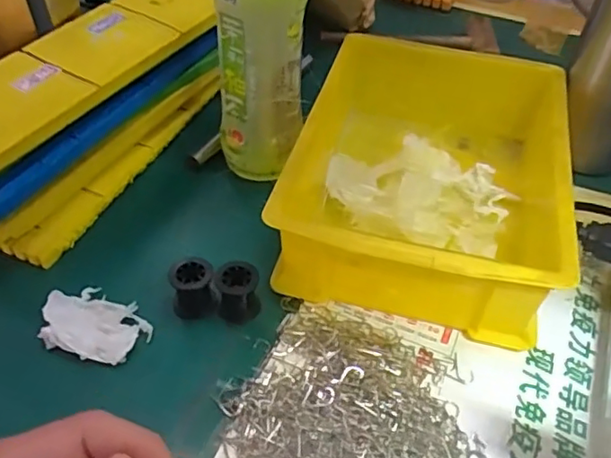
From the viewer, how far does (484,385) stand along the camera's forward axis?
1.158 feet

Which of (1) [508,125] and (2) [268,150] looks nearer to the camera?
(2) [268,150]

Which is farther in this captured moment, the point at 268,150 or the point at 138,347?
the point at 268,150

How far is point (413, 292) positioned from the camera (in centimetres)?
36.7

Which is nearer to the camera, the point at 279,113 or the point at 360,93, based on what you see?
the point at 279,113

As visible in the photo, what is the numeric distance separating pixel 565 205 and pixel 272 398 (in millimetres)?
208

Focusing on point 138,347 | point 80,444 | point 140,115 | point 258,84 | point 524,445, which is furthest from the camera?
point 140,115

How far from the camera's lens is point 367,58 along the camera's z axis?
0.483 m

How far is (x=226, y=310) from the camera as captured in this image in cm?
38.1

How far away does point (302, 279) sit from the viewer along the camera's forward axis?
1.244 ft

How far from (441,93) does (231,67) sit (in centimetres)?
18.7

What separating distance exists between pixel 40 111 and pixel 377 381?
27.0 centimetres

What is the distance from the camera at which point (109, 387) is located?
0.344 meters

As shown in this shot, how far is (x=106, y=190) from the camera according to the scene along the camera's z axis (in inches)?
17.48

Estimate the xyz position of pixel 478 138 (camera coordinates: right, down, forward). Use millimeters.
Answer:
(150, -78, 510)

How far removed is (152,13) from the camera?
18.81 inches

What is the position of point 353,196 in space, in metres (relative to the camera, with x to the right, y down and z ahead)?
(0.035, -0.024, 0.429)

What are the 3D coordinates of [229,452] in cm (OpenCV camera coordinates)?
(-4.1, 12.0, 31.8)

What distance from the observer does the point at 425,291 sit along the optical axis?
36.0cm

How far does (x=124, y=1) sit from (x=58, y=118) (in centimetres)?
15.8

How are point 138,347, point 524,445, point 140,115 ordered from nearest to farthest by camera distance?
point 524,445
point 138,347
point 140,115

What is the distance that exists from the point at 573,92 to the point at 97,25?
1.244ft

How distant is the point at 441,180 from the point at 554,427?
18.6 centimetres
